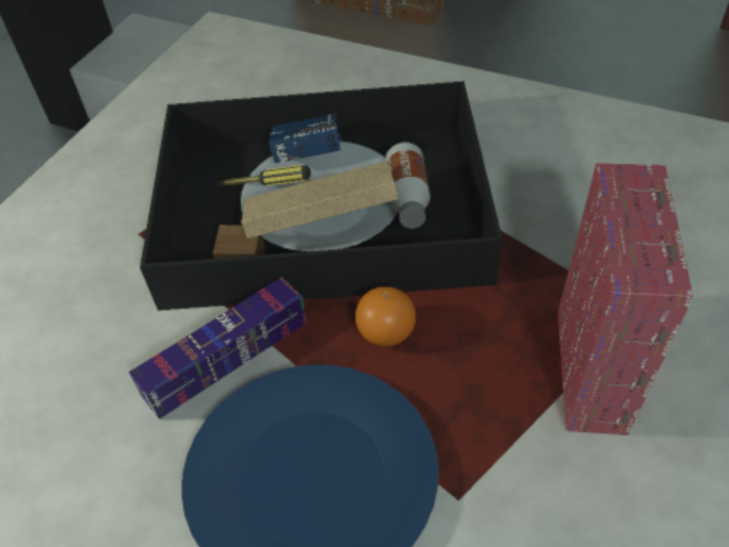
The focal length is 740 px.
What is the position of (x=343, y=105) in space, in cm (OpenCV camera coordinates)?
(-2.9, -22.8, 103.1)

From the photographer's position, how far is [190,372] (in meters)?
0.76

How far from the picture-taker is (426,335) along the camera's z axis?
0.83m

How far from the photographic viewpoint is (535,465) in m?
0.72

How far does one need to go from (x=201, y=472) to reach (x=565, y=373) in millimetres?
383

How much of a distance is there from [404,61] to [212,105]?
33.6cm

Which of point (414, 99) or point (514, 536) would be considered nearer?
point (514, 536)

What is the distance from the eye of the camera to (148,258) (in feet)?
2.75

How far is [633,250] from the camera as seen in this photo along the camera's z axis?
60.9cm

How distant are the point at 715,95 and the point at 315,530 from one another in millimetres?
2500

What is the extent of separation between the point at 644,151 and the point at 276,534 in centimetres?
70.5

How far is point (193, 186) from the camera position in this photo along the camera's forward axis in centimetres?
101.4

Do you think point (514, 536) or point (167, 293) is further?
point (167, 293)

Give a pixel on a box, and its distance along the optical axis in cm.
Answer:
(305, 138), 96.0 cm

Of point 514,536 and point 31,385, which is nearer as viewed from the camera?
point 514,536

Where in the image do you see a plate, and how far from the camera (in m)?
(310, 482), 0.709 m

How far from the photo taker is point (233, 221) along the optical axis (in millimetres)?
964

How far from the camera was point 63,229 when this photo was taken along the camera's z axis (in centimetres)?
97.3

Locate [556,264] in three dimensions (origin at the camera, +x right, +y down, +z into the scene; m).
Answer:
(0.229, -0.010, 0.892)
